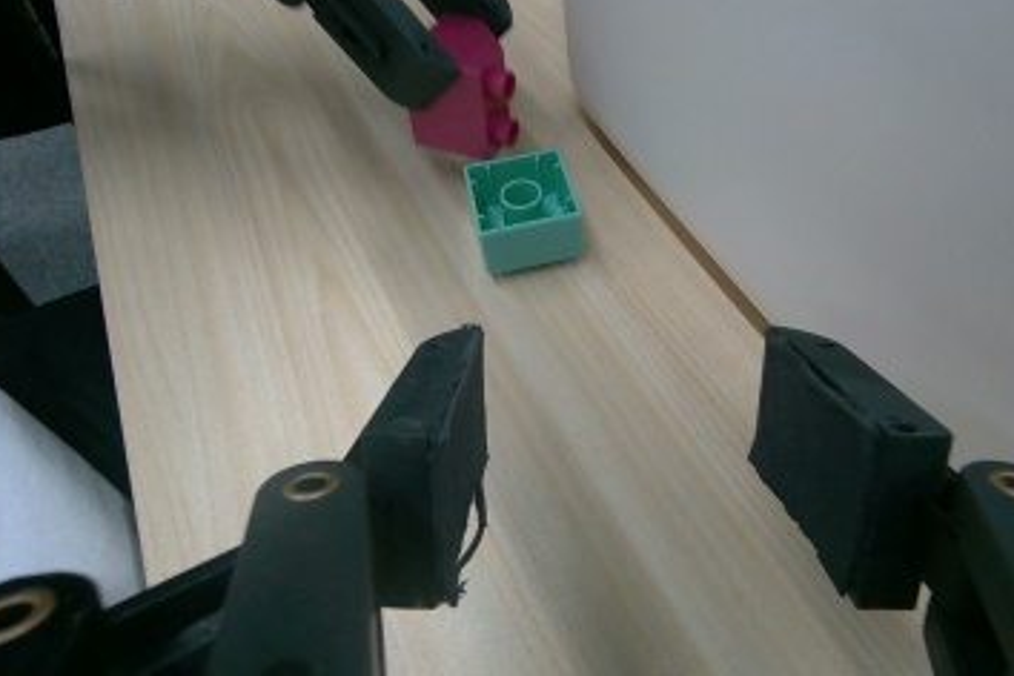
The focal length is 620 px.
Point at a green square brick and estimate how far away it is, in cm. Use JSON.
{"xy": [528, 210], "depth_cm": 19.3}
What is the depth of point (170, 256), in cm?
21.5
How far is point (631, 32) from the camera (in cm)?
17.7
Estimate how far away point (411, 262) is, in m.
0.208
